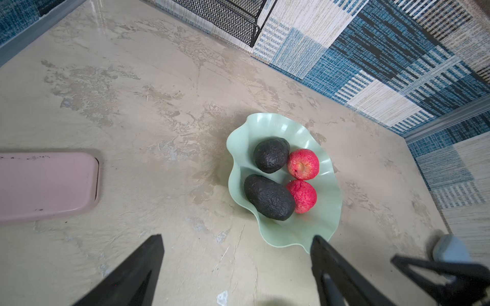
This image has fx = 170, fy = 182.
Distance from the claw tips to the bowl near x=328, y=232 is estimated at 0.24 m.
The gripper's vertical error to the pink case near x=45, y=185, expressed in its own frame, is 0.03 m down.
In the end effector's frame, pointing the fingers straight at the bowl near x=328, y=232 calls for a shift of 0.15 m right and 0.14 m down.
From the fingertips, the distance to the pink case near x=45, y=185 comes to 0.23 m.
